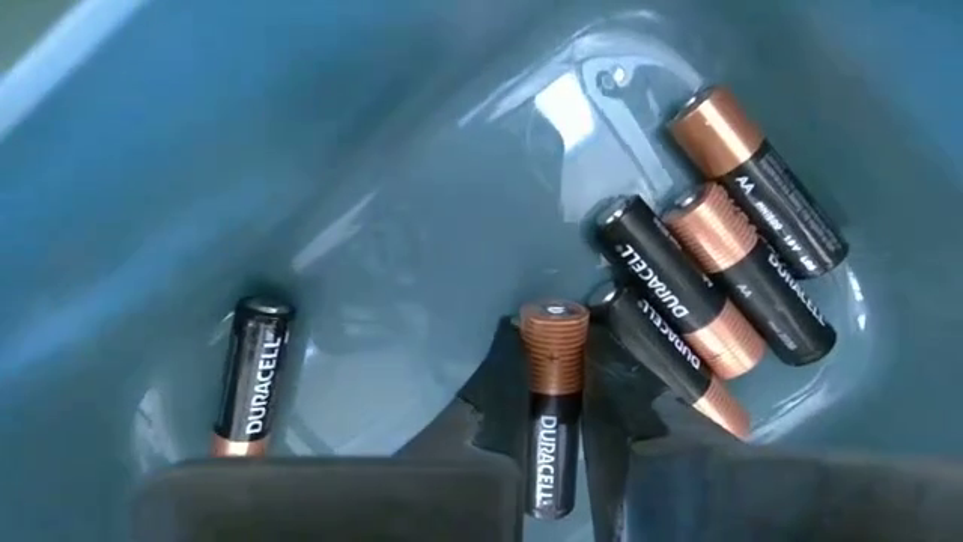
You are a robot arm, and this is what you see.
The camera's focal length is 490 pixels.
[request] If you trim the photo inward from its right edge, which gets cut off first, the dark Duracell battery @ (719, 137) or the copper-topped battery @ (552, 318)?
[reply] The dark Duracell battery.
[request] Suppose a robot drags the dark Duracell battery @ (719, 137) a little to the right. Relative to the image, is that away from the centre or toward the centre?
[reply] Away from the centre.
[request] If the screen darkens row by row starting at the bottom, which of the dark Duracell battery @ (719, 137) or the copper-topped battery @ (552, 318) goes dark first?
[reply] The copper-topped battery.
